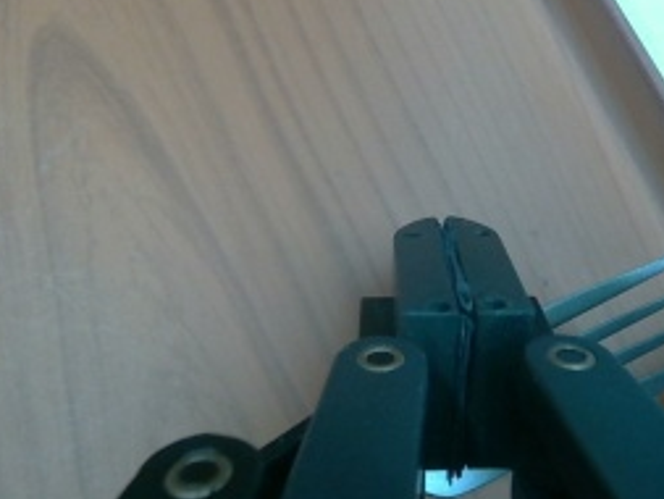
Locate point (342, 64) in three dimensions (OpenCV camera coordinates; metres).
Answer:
(0.003, -0.042, 0.128)

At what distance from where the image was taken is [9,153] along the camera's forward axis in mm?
118

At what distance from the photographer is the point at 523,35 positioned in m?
0.131

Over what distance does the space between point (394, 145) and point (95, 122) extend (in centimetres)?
6.2

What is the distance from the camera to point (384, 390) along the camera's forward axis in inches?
2.47

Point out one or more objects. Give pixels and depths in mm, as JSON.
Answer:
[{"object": "tray", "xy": [101, 179], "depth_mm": 118}]

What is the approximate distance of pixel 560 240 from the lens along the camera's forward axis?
0.383 feet

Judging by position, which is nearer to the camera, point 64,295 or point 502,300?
point 502,300

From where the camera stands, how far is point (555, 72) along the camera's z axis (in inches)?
5.07

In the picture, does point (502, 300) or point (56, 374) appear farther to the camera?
point (56, 374)

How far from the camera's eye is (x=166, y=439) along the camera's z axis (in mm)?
104

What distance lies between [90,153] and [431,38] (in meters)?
0.078

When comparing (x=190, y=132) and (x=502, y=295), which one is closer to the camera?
(x=502, y=295)

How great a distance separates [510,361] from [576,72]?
8.7 centimetres

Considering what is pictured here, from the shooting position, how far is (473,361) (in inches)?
2.88

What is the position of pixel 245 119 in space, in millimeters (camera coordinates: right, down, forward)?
(-18, -28, 123)

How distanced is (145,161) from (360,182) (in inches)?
1.72

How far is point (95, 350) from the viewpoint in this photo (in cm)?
10.8
